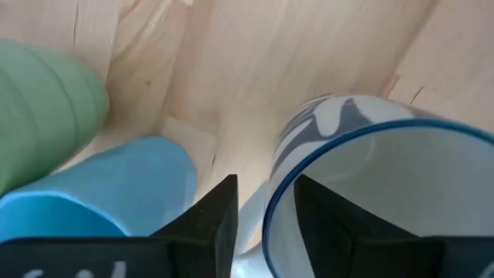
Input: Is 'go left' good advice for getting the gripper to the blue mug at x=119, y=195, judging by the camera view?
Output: yes
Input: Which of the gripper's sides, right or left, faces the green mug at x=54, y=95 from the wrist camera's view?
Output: left
